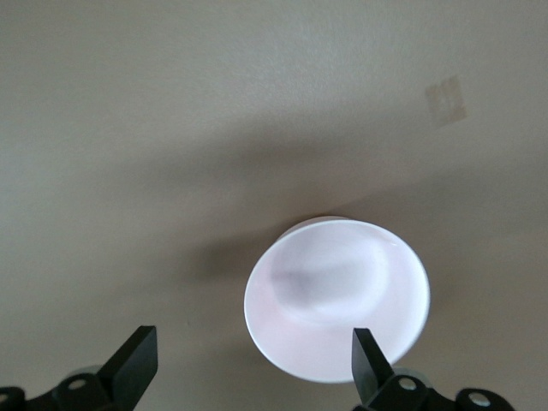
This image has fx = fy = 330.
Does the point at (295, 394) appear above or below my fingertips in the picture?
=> The point at (295, 394) appears below the fingertips in the picture.
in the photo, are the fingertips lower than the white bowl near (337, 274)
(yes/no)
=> Yes.
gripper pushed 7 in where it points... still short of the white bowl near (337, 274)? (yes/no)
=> No.
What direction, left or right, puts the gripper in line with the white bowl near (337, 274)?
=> From what I can see, right.
